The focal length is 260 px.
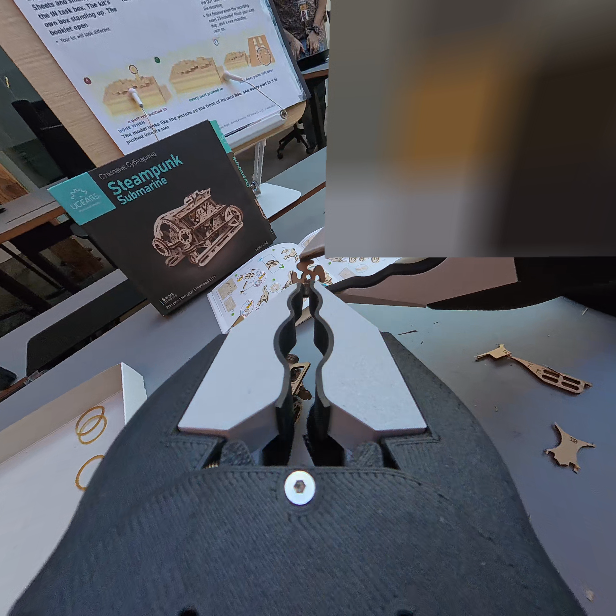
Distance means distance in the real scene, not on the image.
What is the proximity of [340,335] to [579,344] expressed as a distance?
234mm

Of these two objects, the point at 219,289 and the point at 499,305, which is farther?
the point at 219,289

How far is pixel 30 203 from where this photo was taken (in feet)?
4.524

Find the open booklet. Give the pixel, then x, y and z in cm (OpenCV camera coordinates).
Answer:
[253, 286], at (-7.1, -2.7, 33.7)

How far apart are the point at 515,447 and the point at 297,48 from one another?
321.3cm

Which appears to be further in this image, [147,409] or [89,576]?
[147,409]

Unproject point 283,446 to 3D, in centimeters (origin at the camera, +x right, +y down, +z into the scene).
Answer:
(-1.9, 11.1, 20.7)

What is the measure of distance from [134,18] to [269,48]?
0.176 metres

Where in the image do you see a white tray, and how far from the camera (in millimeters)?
(130, 376), 268 millimeters

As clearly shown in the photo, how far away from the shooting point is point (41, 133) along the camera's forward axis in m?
0.759

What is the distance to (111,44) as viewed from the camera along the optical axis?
0.990 feet

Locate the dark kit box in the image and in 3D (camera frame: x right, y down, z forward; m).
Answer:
(166, 216), at (-0.173, -0.112, 0.316)

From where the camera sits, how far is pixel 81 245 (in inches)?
84.79

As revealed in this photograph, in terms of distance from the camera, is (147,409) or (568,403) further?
(568,403)

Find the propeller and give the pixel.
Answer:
[306,274]

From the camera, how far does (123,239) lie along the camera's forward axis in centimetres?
29.9

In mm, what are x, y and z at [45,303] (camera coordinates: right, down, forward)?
(-1600, -24, 1573)

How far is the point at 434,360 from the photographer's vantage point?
22.6 cm

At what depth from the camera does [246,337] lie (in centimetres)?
9.4

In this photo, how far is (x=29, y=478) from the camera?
0.791 ft

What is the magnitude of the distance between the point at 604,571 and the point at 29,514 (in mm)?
399
